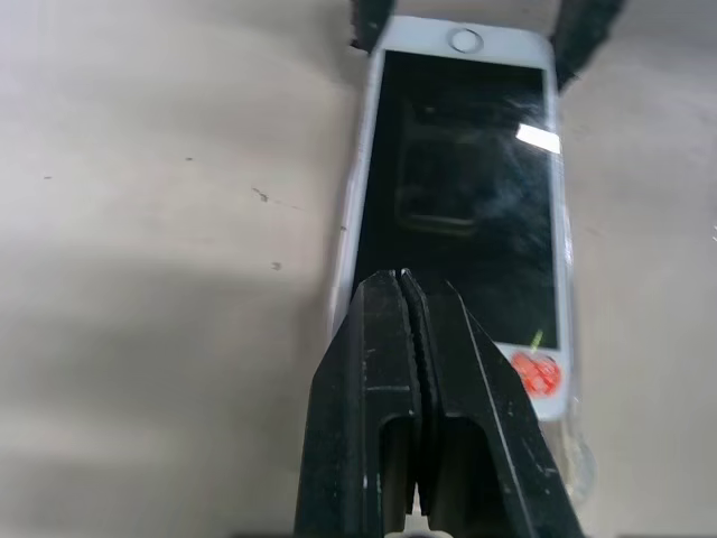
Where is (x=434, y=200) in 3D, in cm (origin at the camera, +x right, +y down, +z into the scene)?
(2.0, -1.9, 11.8)

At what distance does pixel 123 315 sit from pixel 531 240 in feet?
0.36

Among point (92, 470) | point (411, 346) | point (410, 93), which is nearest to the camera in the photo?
point (411, 346)

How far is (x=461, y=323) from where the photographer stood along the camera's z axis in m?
0.07

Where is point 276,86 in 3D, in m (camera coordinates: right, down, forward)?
(-0.027, -0.059, 0.142)

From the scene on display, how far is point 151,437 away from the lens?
105 millimetres

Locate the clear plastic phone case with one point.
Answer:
[574,450]

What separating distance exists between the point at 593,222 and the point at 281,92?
102 millimetres

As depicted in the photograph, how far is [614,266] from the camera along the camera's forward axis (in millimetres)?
120

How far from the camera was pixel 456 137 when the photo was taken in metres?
0.12

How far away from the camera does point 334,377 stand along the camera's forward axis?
6.5cm

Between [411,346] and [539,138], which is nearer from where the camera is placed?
[411,346]

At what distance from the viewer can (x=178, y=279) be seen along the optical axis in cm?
12.0

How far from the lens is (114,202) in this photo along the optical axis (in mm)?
128

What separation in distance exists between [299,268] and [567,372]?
0.07 metres

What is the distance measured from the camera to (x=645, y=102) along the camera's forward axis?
142 mm

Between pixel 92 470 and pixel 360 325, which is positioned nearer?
pixel 360 325

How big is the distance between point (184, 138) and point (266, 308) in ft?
0.20
